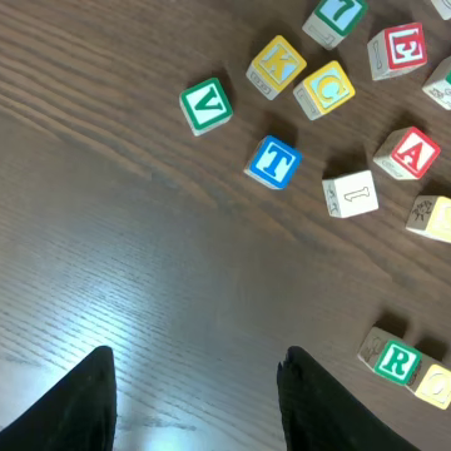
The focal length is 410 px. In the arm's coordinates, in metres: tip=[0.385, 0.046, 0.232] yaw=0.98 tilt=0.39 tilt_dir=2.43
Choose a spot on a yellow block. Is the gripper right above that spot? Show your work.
Yellow block: pixel (279, 63)
Going straight down, the gripper lands at: (179, 248)
Offset right in the picture ≈ 0.072 m
Offset up in the picture ≈ 0.139 m
Picture right, in the arm's axes = (cos(yaw), sin(yaw)) = (cos(0.98), sin(0.98)) = (0.557, 0.830)
Picture up, in the arm's axes = (-sin(yaw), cos(yaw)) = (-0.830, 0.557)
Move = offset right · picture right + offset up · picture up = 0.072 · (0.557, 0.830) + 0.139 · (-0.830, 0.557) = (-0.075, 0.137) m
New position = tip + move = (0.385, 0.046) + (-0.075, 0.137) = (0.310, 0.183) m
Length of the move = √((-0.075)² + 0.137²) = 0.156 m
Lined up (within 0.02 m)? 0.156 ≥ 0.02, so no
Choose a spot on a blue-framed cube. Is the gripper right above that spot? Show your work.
Blue-framed cube: pixel (273, 163)
Going straight down, the gripper lands at: (179, 248)
Offset right in the picture ≈ 0.069 m
Offset up in the picture ≈ 0.067 m
Picture right, in the arm's axes = (cos(yaw), sin(yaw)) = (cos(0.98), sin(0.98)) = (0.557, 0.830)
Picture up, in the arm's axes = (-sin(yaw), cos(yaw)) = (-0.830, 0.557)
Move = offset right · picture right + offset up · picture up = 0.069 · (0.557, 0.830) + 0.067 · (-0.830, 0.557) = (-0.017, 0.095) m
New position = tip + move = (0.385, 0.046) + (-0.017, 0.095) = (0.368, 0.141) m
Length of the move = √((-0.017)² + 0.095²) = 0.097 m
Lined up (within 0.02 m)? 0.097 ≥ 0.02, so no
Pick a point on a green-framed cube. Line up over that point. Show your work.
Green-framed cube: pixel (207, 108)
Going straight down, the gripper lands at: (179, 248)
Offset right in the picture ≈ 0.020 m
Offset up in the picture ≈ 0.106 m
Picture right, in the arm's axes = (cos(yaw), sin(yaw)) = (cos(0.98), sin(0.98)) = (0.557, 0.830)
Picture up, in the arm's axes = (-sin(yaw), cos(yaw)) = (-0.830, 0.557)
Move = offset right · picture right + offset up · picture up = 0.020 · (0.557, 0.830) + 0.106 · (-0.830, 0.557) = (-0.077, 0.076) m
New position = tip + move = (0.385, 0.046) + (-0.077, 0.076) = (0.308, 0.122) m
Length of the move = √((-0.077)² + 0.076²) = 0.108 m
Lined up already (within 0.02 m)? 0.108 ≥ 0.02, so no
